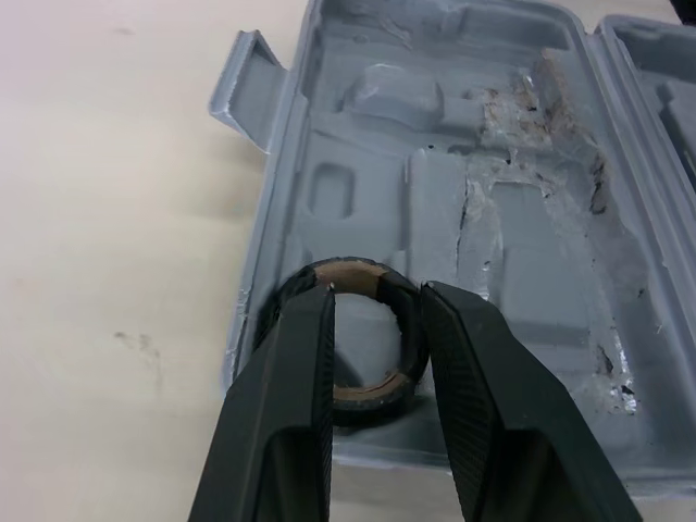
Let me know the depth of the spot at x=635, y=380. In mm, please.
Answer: 117
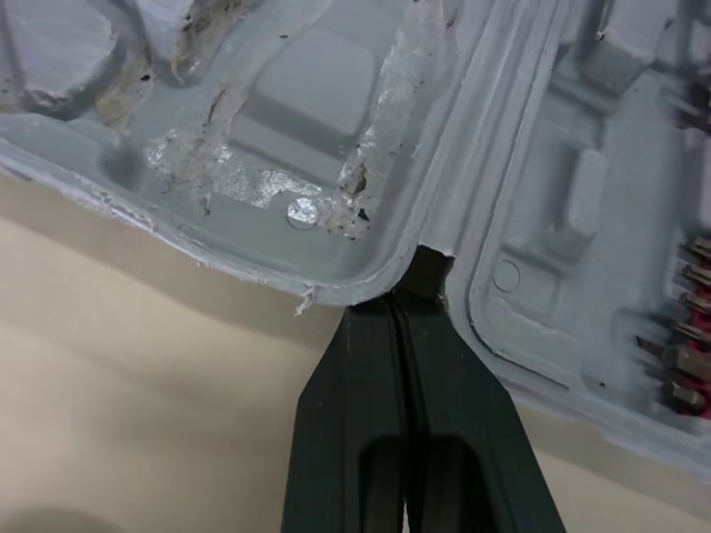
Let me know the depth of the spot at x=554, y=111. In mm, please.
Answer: 120
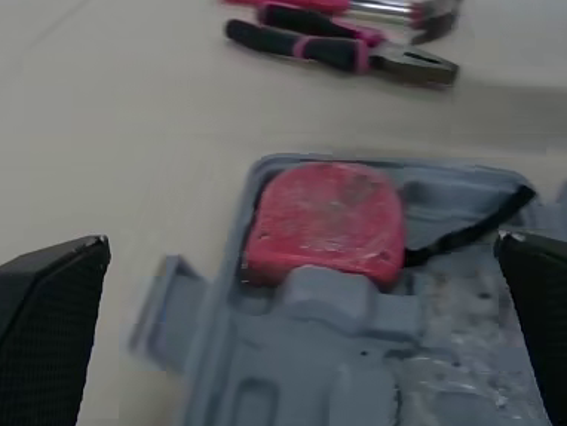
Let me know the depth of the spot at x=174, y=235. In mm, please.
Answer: 250
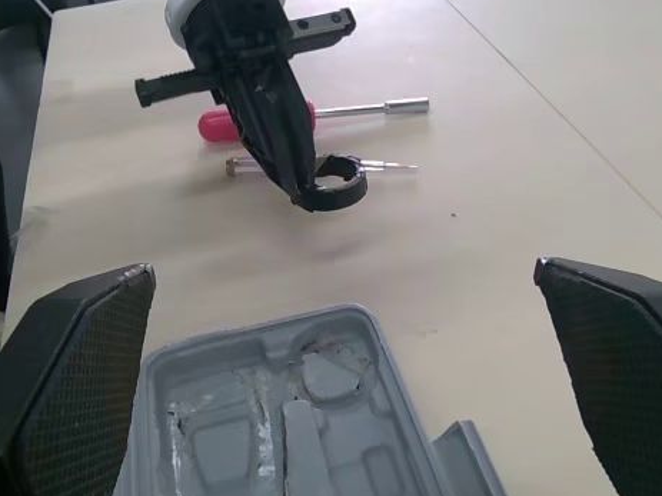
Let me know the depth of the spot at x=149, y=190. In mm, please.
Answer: 387
